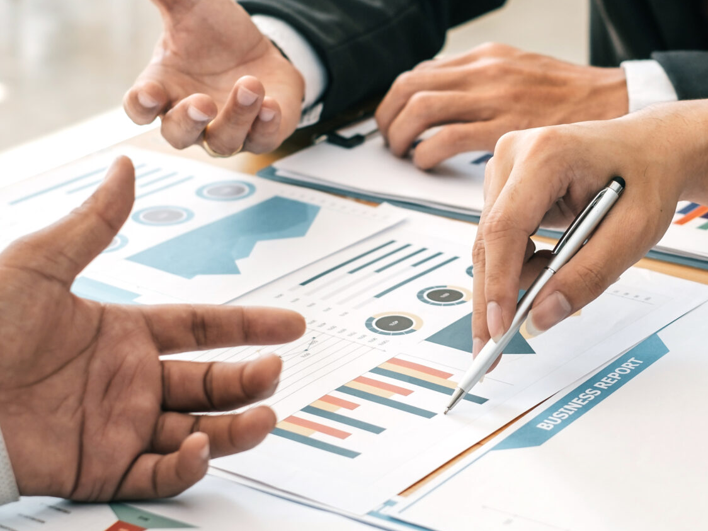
how far is the silver pen at (530, 295) from pixel (690, 166) in real life
Answer:
5.3 inches
how far is pixel (499, 519) from pixel (307, 518) in real life
Answer:
3.4 inches
I'm checking: the silver pen at (530, 295) further than 100 inches from the camera?
Answer:
no
distance camera pixel (690, 166)
Answer:
43.5 inches
Out of pixel (307, 518) and pixel (690, 346), which one is the farther away?
Answer:
pixel (690, 346)
So how far away from us is pixel (499, 519) in this picture?
Answer:
36.1 inches
